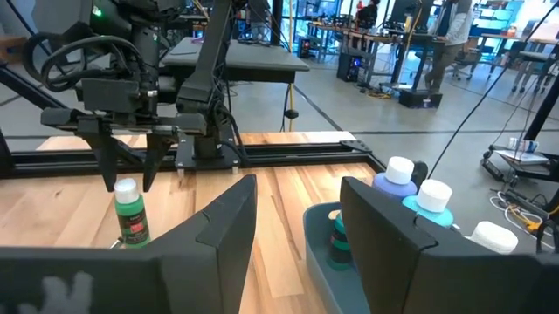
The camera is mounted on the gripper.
How far should the hand move laterally to line up with the white-capped blue bottle near [428, 203]? That's 13.9 cm to the right.
How far does the TCP still need to travel forward to reach the level of the white-capped blue bottle near [428, 203]? Estimated 15.1 cm.
